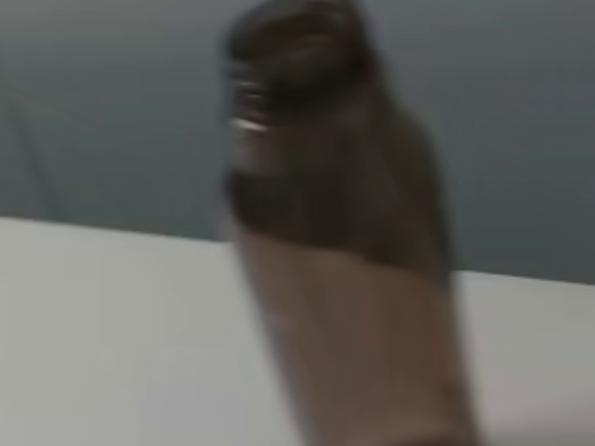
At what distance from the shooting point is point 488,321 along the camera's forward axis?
1.815 feet

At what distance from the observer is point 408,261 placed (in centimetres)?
37.1

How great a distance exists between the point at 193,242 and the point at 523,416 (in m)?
0.209

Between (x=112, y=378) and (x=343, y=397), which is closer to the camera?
(x=343, y=397)

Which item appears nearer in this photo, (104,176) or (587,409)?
(587,409)

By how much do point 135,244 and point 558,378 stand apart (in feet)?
0.782

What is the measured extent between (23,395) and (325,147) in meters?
0.292

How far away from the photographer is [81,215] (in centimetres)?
86.1

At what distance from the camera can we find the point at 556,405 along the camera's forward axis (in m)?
0.507

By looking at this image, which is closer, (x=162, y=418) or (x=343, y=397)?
(x=343, y=397)

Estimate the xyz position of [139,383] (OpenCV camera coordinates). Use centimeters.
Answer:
(-7.1, 7.2, 57.1)

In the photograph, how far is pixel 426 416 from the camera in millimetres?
417

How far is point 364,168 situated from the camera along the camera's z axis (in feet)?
1.140

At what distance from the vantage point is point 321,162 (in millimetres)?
344

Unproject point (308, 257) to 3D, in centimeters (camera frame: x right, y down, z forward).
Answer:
(0.3, 1.0, 36.0)

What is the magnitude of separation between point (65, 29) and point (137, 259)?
0.173 meters

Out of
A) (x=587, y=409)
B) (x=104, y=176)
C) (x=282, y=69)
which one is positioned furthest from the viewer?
(x=104, y=176)

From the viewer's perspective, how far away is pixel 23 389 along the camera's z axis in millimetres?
586

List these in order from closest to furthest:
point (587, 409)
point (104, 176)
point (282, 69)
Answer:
point (282, 69), point (587, 409), point (104, 176)

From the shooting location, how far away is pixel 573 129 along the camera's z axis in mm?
640

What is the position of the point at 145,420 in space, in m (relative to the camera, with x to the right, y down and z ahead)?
(-0.066, 0.086, 0.553)

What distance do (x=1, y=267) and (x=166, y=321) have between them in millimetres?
113

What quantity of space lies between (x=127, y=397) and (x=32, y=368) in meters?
0.058
